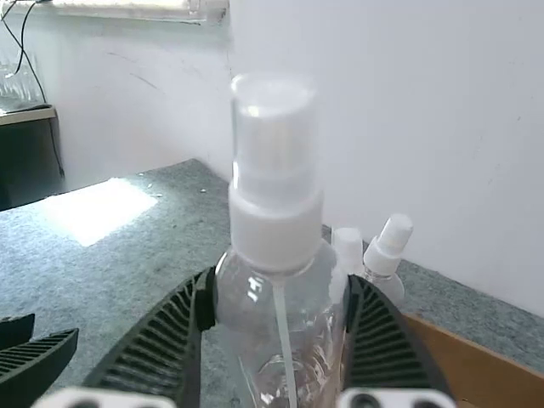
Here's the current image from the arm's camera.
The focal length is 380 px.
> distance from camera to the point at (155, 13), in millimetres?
572 mm
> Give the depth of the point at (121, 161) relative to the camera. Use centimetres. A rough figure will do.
92 cm
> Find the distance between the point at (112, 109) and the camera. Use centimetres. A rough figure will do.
85 cm
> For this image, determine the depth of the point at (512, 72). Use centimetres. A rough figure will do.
33 cm
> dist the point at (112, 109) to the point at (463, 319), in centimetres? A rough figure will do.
80 cm
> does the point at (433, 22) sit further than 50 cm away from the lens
no
